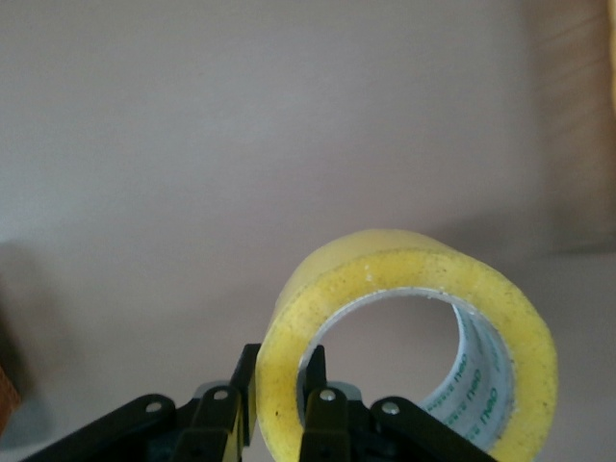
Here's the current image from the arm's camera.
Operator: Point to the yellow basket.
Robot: not found
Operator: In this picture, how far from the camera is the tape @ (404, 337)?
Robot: about 37.2 cm
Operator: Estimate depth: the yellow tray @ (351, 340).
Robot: no yellow tray in view
